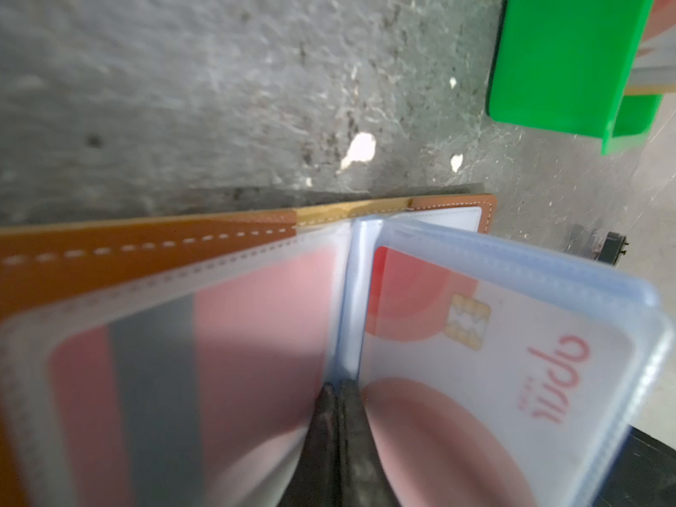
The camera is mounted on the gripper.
Prompt: need distance the green tray at pixel (557,66) to the point at (439,101)
Give it in m.
Response: 0.037 m

Prompt: Give the depth of the point at (343,397) relative to the camera. Give it in m.
Response: 0.086 m

Prompt: What's the distance to the point at (439,101) from the camera position? Give it in m.
Response: 0.092 m

Prompt: Looking at this photo, what's the depth of the green tray at pixel (557,66)? Give it in m.
Response: 0.086 m

Prompt: the camera and the point at (601,79) less than 0.03 m apart?
Response: no

Prompt: What's the depth to the point at (317,442)? Give it in m.
Response: 0.069 m

